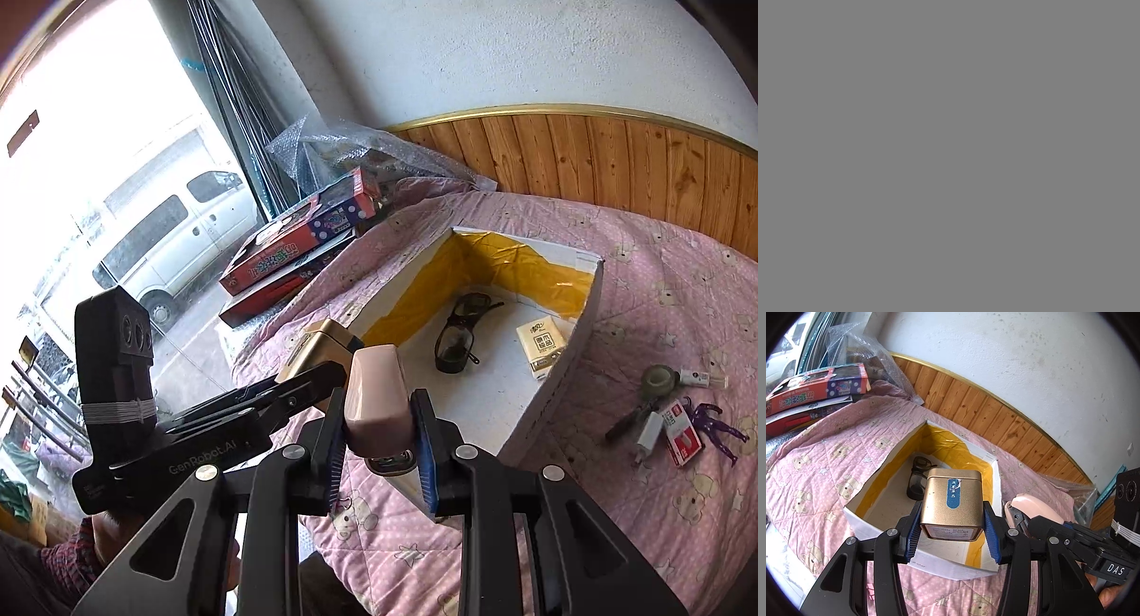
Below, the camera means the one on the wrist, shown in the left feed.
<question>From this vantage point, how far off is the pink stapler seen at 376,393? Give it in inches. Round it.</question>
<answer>Maybe 4in.</answer>
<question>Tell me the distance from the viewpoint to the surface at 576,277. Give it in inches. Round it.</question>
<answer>The surface at 576,277 sits about 11in away.</answer>
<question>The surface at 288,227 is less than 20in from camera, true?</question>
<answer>No.</answer>
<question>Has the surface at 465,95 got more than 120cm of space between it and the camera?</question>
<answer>No.</answer>
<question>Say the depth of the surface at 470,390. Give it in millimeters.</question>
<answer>Close to 337mm.</answer>
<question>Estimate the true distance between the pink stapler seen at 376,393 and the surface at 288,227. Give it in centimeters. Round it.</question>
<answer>77cm</answer>
